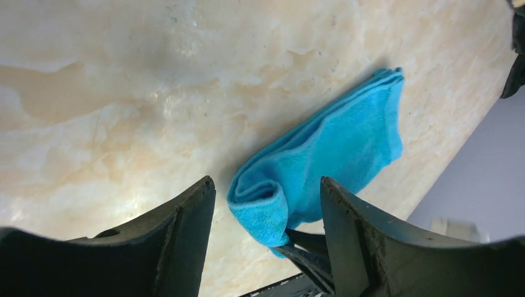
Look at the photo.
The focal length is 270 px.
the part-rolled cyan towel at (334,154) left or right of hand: Right.
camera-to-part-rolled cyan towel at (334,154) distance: 26.9 centimetres.
